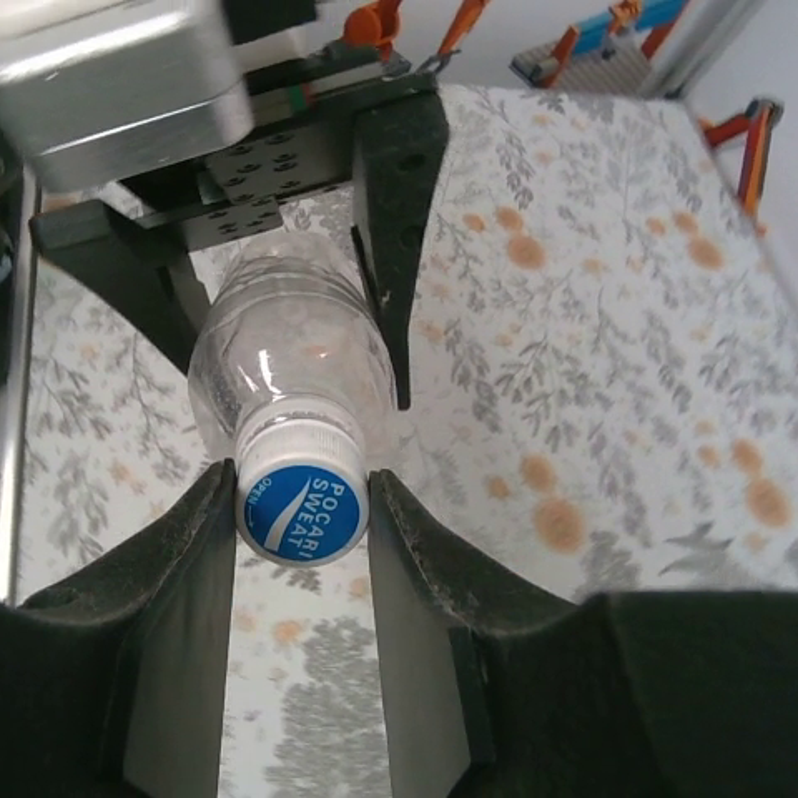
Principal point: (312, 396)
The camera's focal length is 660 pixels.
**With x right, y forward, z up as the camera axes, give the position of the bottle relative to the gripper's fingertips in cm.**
(-0.5, 3.8, 2.4)

